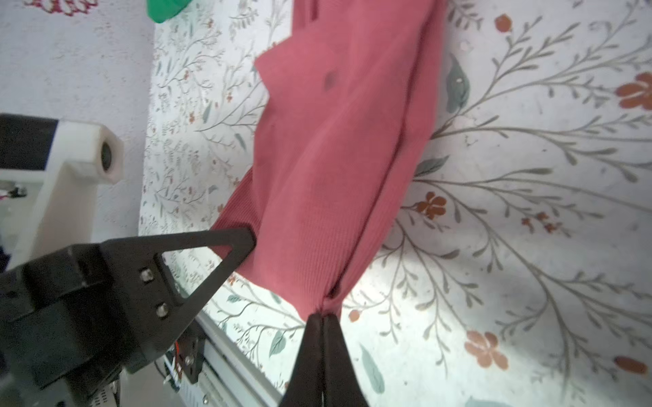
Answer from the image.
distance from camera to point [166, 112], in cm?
Approximately 42.4 cm.
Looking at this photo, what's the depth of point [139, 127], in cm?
Approximately 54.2 cm.
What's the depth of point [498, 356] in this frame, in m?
0.114 m from the camera.
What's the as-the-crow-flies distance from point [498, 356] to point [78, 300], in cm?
Around 20.7 cm.
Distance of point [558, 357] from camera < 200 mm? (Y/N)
Y.
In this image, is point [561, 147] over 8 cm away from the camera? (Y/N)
Y.
